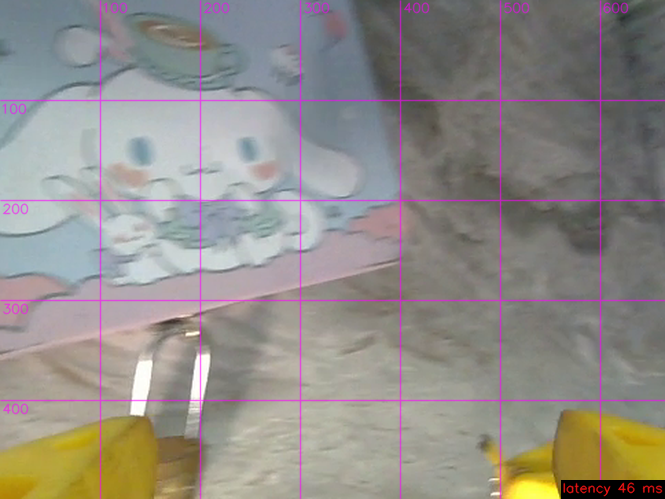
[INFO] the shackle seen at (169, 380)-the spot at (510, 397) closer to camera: the shackle seen at (169, 380)
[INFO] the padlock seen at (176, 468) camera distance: 18.9 cm
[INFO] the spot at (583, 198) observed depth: 48.5 cm
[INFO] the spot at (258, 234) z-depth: 16.6 cm
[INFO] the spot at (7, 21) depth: 13.0 cm
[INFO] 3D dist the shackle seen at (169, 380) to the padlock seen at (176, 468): 3.7 cm
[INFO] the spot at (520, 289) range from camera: 38.1 cm
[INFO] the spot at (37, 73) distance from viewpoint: 13.2 cm
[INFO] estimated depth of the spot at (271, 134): 17.9 cm
